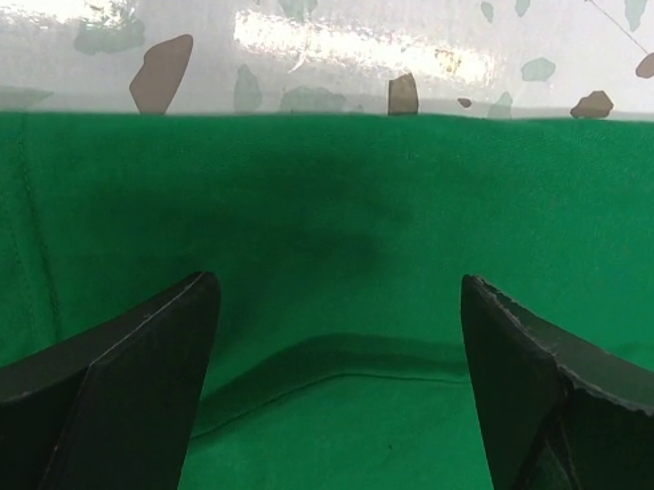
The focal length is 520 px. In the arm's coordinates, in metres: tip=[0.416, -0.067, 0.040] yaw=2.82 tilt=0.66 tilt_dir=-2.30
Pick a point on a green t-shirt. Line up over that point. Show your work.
Green t-shirt: pixel (372, 221)
Where the gripper would land: (317, 254)
Offset right in the image: about 0.018 m
Offset up in the image: about 0.010 m
Image right, in the arm's axes = (cos(yaw), sin(yaw)) = (cos(2.82), sin(2.82)) = (-0.949, 0.316)
Image up, in the arm's axes = (-sin(yaw), cos(yaw)) = (-0.316, -0.949)
Move = offset right * image right + offset up * image up = 0.018 * (-0.949, 0.316) + 0.010 * (-0.316, -0.949) = (-0.020, -0.004) m
Target = tip + move = (0.416, -0.067) + (-0.020, -0.004) = (0.396, -0.071) m
Length of the move = sqrt((-0.020)^2 + (-0.004)^2) = 0.02040 m
Already lined up (within 0.02 m)? 0.02040 >= 0.02, so no
